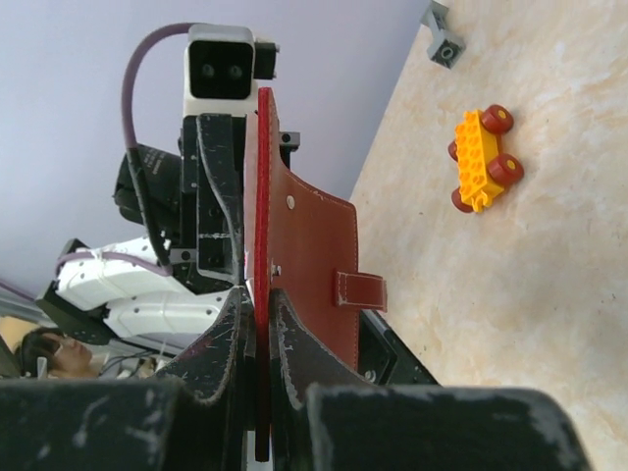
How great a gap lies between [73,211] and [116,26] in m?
0.321

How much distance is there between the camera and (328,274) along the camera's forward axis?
0.197m

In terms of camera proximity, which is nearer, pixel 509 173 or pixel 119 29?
pixel 509 173

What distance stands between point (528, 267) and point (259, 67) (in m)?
0.250

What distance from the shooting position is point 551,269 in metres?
0.321

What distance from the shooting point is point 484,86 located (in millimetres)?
484

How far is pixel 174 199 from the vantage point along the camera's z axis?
1.052 ft

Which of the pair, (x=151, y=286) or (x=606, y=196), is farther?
(x=151, y=286)

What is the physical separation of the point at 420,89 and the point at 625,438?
1.679ft

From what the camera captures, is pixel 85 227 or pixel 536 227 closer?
pixel 536 227

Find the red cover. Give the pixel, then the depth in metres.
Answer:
(314,244), 0.189 metres

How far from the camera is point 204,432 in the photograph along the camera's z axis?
46 mm

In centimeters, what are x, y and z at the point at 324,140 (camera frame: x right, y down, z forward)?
(1.7, -17.4, 78.9)

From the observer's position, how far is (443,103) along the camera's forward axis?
1.840 ft

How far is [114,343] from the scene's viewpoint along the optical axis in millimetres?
773

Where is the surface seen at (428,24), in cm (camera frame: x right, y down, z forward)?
(16.3, -30.4, 62.7)

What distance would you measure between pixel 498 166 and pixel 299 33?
497mm

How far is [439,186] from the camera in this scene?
50.0 centimetres
